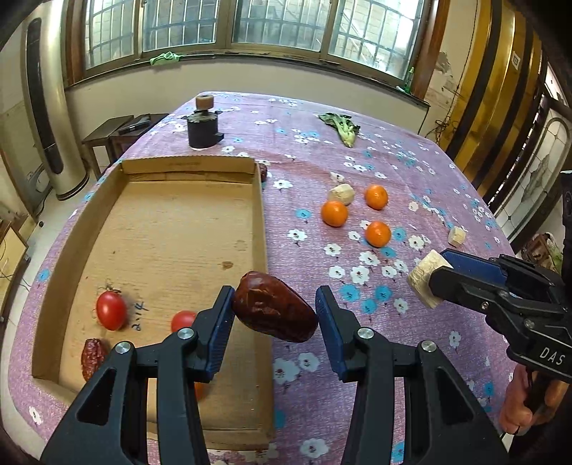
**Question:** So how far away from us is the point at column 309, row 234 in this picture? Answer in cm. Round it.
**Answer:** 26 cm

**Question:** What distance is the point at column 293, row 369 from the camera at? Answer in cm. Round it.
**Answer:** 16 cm

**Question:** Check: the point at column 388, row 331 nearer than 40 cm to camera? Yes or no?
**Answer:** Yes

